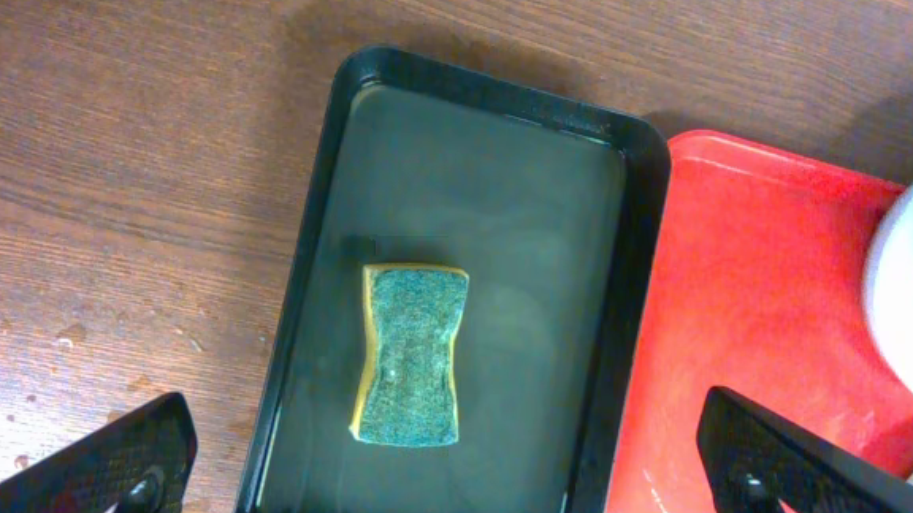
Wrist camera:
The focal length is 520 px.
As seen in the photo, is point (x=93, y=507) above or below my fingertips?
below

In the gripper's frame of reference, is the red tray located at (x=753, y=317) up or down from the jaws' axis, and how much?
4.9 inches down

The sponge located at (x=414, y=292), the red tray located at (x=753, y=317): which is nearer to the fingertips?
sponge

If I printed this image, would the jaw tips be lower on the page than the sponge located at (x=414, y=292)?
yes

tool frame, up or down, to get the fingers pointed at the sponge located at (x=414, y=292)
down

